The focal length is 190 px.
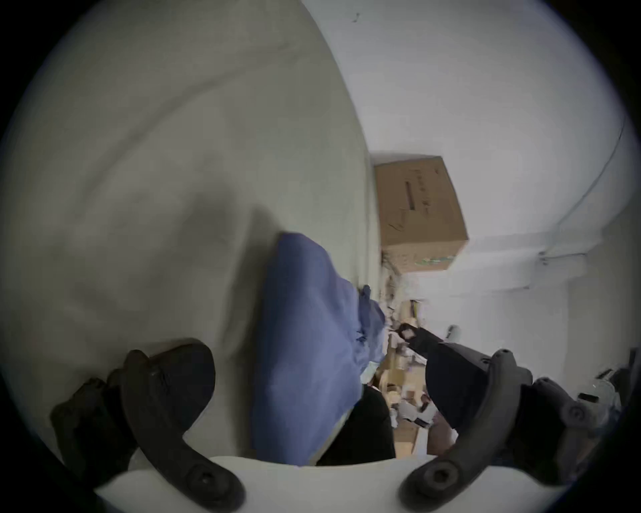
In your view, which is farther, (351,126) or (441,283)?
(441,283)

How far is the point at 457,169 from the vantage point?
102.1 centimetres

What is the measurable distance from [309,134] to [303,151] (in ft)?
0.119

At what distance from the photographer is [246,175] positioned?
9.5cm

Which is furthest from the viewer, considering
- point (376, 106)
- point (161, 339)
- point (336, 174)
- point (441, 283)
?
point (441, 283)

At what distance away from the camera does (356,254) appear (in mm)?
366

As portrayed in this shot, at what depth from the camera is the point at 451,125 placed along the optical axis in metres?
0.719

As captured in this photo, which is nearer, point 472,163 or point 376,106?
point 376,106

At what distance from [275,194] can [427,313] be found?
11.970 ft

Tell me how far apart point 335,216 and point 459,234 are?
0.872 metres

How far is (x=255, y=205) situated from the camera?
103 millimetres

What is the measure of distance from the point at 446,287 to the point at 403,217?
2.567m

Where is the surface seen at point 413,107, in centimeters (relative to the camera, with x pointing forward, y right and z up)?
(69.3, 47.5, 76.5)

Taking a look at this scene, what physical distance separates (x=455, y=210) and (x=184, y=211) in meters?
1.123

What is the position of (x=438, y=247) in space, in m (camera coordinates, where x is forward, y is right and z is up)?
(0.872, 0.618, 0.054)

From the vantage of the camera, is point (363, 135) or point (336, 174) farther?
point (363, 135)

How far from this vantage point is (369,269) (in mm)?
549

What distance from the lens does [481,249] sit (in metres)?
1.856

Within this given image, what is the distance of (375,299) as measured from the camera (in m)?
0.660

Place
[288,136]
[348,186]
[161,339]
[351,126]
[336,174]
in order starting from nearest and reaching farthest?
1. [161,339]
2. [288,136]
3. [336,174]
4. [348,186]
5. [351,126]

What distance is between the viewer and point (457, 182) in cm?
114.0

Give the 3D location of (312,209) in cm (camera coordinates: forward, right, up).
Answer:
(17.9, -0.8, 4.6)

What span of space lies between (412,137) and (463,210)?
3.317 ft
